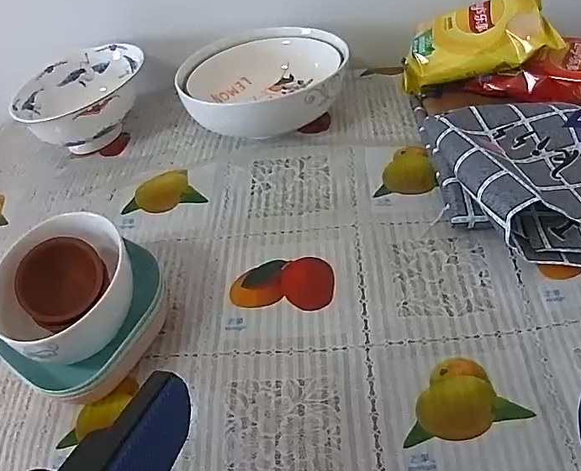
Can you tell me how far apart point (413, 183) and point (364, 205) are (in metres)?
0.054

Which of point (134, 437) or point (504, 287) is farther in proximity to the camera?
point (504, 287)

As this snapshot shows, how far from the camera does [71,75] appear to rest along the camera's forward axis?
640 mm

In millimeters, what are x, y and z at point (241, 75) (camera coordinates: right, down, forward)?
(-65, -199, 625)

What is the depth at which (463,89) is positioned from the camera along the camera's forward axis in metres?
0.563

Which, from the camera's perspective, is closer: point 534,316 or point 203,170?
point 534,316

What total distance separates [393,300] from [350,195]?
0.130m

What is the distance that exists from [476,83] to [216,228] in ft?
1.095

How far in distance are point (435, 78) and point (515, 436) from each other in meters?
0.397

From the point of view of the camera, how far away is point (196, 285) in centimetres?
42.2

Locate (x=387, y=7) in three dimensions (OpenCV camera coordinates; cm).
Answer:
(11.6, -29.7, 61.7)

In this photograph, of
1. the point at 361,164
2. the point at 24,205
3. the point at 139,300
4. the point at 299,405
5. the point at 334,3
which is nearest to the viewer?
the point at 299,405

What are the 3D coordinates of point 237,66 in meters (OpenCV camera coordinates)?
(-0.071, -0.209, 0.622)

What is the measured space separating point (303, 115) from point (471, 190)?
7.93 inches

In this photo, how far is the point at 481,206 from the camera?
37.8 cm

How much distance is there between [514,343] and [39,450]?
36.0 centimetres

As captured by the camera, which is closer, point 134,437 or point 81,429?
point 134,437

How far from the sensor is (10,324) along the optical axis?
0.340 meters

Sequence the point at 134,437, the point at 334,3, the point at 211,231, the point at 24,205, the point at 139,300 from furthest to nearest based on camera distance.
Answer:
the point at 334,3 > the point at 24,205 > the point at 211,231 > the point at 139,300 > the point at 134,437

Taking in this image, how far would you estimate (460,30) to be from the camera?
0.527m

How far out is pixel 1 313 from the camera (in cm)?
34.4

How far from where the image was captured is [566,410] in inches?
11.50

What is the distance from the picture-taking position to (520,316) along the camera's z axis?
35.3 centimetres
